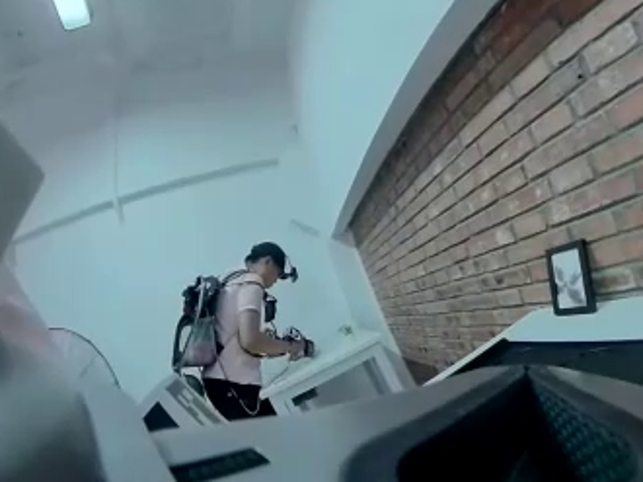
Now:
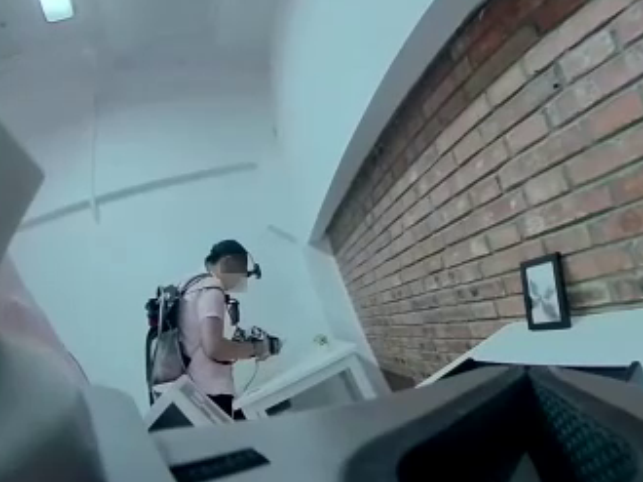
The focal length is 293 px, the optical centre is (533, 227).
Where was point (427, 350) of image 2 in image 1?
[451, 338]
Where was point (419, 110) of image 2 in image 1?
[443, 103]
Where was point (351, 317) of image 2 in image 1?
[374, 307]
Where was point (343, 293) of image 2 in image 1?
[367, 285]
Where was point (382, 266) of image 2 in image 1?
[406, 257]
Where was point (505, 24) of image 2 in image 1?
[528, 17]
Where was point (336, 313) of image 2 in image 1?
[359, 303]
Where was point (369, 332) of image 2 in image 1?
[392, 322]
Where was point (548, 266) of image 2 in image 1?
[574, 252]
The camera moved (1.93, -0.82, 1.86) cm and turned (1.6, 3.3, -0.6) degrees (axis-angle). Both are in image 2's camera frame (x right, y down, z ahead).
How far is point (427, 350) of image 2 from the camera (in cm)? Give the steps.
In image 1: (451, 338)
Lens distortion: too large to triangulate
Estimated depth ≈ 116.0 cm
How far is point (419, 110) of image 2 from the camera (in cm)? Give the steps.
In image 1: (443, 103)
Lens distortion: too large to triangulate
Estimated depth ≈ 78.9 cm
